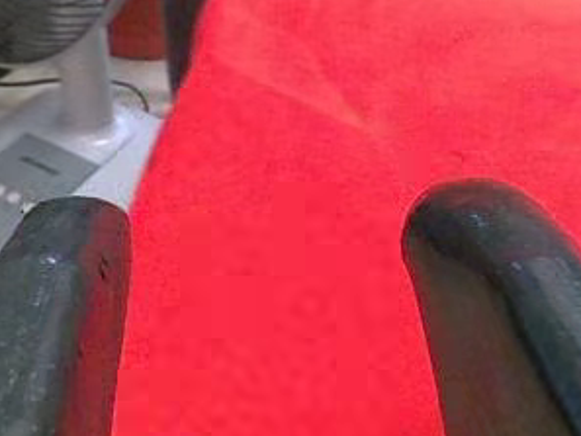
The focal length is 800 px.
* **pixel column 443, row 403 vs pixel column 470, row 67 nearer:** pixel column 443, row 403
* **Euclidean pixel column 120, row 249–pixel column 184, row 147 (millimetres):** 192
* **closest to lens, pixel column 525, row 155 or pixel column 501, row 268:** pixel column 501, row 268
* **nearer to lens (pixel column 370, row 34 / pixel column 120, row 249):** pixel column 120, row 249
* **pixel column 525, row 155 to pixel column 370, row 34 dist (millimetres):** 62
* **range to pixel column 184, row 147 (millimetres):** 282
